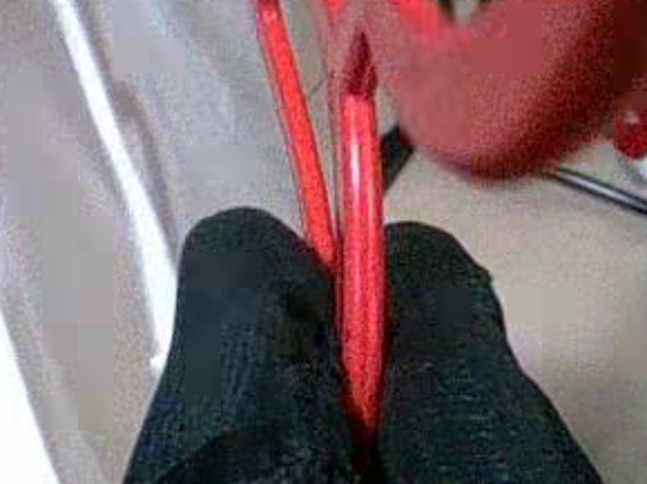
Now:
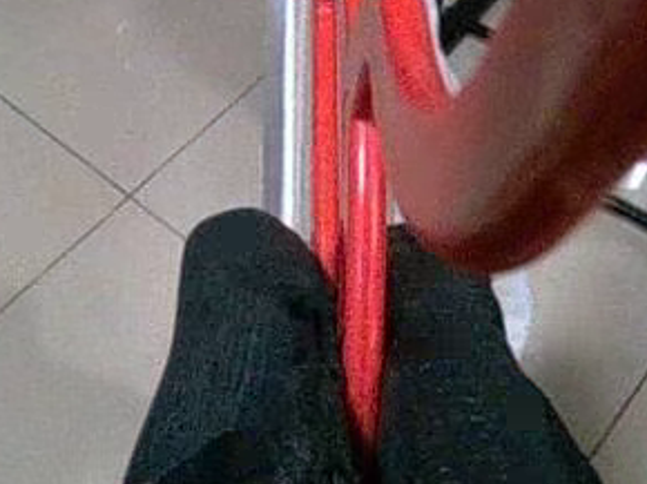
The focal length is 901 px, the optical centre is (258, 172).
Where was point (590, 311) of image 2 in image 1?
[640, 321]
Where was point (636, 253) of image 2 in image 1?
out of view
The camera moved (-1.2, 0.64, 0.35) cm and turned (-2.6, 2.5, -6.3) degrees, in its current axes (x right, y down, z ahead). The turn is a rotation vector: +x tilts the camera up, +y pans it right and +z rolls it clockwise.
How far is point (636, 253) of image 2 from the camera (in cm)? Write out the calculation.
Match in image 1: out of view, so can't triangulate
Depth by eye ≈ 94.0 cm
